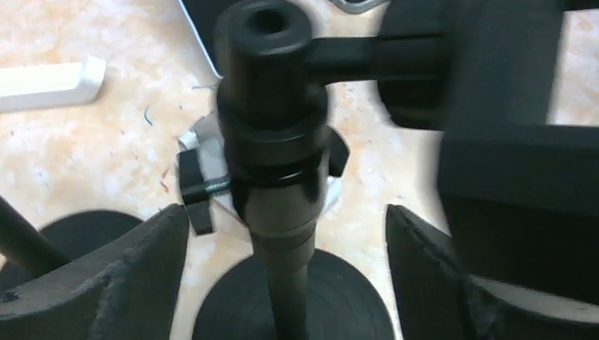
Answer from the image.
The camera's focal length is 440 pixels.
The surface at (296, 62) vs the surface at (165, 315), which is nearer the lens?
surface at (296, 62)
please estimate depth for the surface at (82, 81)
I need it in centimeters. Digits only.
34.0
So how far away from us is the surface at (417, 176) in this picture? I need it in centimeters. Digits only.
31.5
